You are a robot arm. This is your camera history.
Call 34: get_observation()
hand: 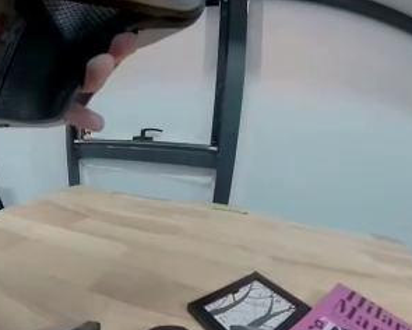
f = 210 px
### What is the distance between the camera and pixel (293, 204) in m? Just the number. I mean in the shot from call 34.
1.061

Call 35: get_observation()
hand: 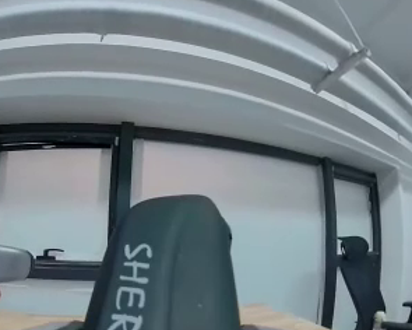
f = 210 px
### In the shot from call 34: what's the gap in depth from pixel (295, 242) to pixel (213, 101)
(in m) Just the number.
0.546

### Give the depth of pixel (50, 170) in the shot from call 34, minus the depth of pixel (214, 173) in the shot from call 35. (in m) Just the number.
-0.381

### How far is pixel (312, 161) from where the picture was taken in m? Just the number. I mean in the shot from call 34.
1.026

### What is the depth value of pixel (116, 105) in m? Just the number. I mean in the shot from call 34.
1.148

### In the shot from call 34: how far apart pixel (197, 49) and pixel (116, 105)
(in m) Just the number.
0.523

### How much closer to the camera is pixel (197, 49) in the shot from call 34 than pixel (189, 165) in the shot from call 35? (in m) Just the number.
0.391

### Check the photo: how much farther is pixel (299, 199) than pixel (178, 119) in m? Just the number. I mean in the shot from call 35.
0.435

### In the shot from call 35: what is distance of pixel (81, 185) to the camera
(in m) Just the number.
1.116

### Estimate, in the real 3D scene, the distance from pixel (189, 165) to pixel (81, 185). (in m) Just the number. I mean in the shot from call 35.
0.705

